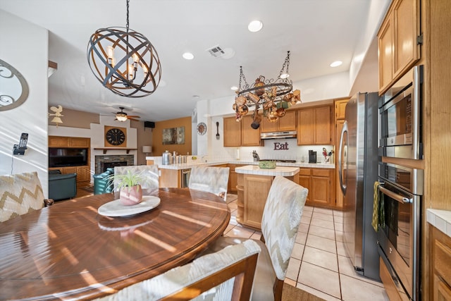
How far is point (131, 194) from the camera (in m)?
1.286
